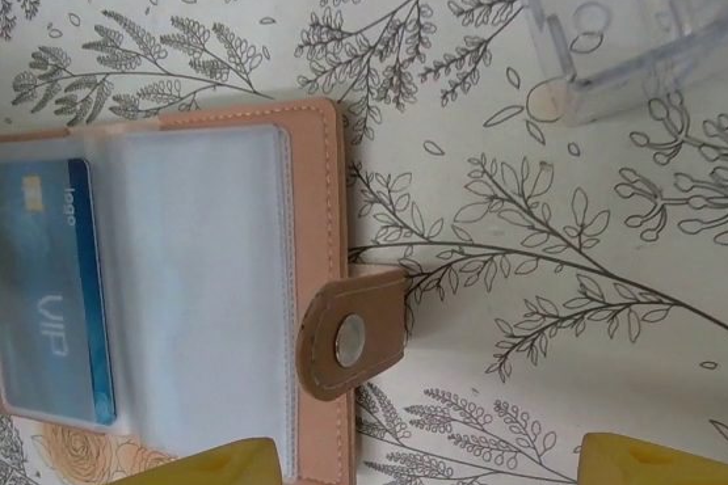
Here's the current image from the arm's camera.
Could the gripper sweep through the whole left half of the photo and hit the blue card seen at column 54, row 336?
Yes.
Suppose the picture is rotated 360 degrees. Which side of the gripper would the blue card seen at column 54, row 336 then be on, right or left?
Left.
